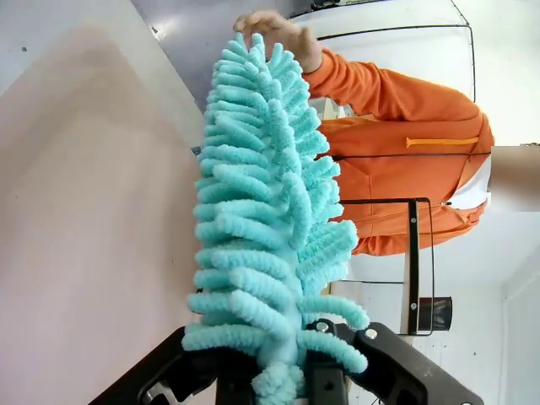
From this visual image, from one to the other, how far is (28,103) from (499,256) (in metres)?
3.932

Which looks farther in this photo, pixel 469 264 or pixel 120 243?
pixel 469 264

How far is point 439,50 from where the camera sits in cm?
164.8

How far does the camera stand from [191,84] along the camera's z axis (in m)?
1.751

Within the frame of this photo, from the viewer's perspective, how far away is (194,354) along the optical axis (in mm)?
94

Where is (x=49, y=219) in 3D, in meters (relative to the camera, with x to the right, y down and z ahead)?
(-0.234, 0.002, 0.254)

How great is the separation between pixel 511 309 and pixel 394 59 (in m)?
3.388

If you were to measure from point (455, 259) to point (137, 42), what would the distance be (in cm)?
361.5

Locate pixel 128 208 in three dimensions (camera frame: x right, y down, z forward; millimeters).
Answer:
(-191, -12, 363)

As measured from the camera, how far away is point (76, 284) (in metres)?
0.280

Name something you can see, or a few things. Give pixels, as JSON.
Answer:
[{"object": "duster", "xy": [266, 211]}]

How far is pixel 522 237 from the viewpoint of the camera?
8.292 ft

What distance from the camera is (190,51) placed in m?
1.740

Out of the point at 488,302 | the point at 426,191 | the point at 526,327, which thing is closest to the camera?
the point at 426,191

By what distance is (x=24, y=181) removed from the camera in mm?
226

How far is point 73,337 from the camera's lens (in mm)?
266

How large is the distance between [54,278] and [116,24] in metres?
1.445

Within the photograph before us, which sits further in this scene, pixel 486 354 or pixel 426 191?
pixel 486 354
